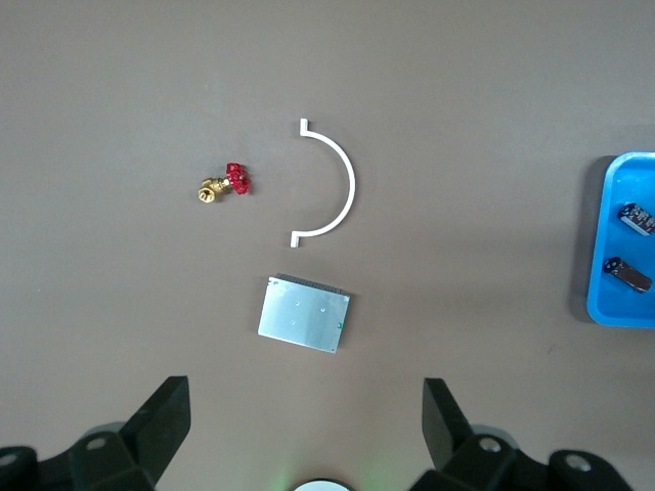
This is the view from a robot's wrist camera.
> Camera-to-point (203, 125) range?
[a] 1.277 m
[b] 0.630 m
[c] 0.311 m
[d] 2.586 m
[b] 0.630 m
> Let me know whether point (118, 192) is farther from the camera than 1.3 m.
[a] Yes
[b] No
[b] No
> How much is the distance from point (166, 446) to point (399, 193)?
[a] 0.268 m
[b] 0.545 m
[b] 0.545 m
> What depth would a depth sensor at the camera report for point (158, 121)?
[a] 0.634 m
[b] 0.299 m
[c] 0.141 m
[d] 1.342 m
[a] 0.634 m
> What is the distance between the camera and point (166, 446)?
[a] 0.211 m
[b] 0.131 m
[b] 0.131 m
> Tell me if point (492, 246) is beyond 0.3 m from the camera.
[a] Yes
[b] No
[a] Yes
